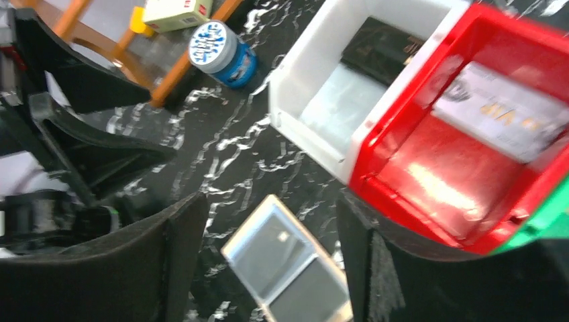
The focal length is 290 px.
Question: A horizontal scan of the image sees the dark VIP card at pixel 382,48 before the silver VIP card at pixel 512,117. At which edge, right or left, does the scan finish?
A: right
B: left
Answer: A

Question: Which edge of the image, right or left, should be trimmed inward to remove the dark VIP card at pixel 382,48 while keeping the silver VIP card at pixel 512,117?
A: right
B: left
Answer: B

